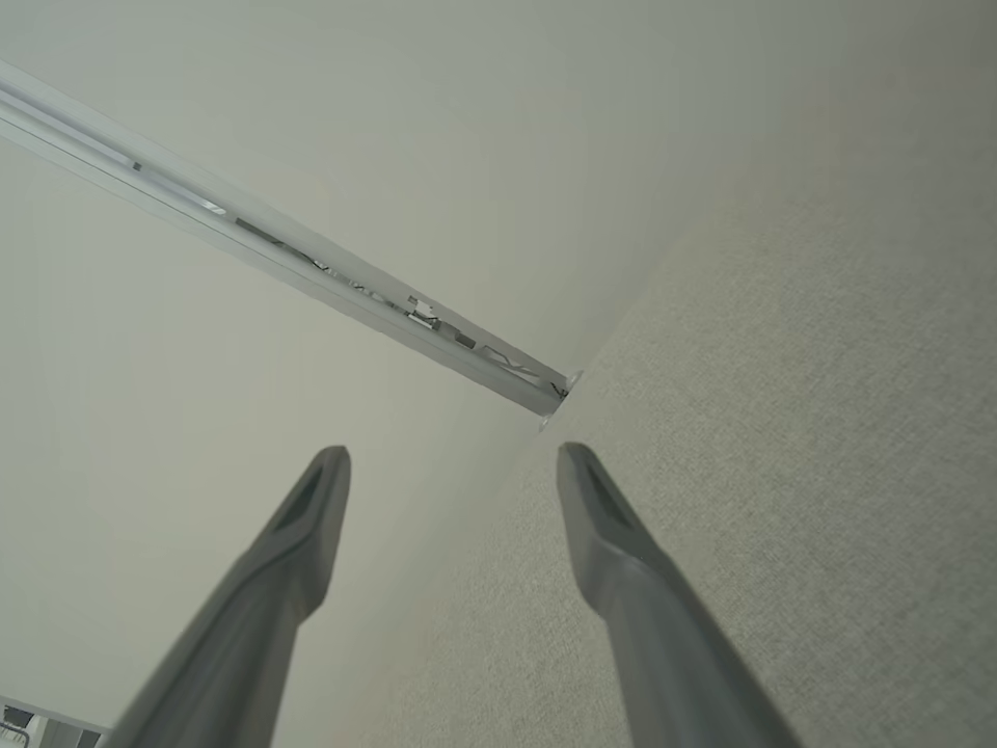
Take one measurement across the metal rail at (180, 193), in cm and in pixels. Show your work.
Physical size ≈ 7.4 cm
Edge pixels: (167, 218), (195, 165)
Size in pixels = √((195 - 167)² + (218 - 165)²) = 60 px
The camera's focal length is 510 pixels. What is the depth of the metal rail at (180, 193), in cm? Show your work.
Distance = focal length × physical size / size in pixels = 510 × 7.4 / 60 = 62.9 cm
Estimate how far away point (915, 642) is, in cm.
14.4
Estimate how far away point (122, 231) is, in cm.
63.8
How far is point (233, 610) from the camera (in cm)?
7.0
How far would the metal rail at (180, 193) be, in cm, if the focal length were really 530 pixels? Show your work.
Distance = focal length × physical size / size in pixels = 530 × 7.4 / 60 = 65.4 cm
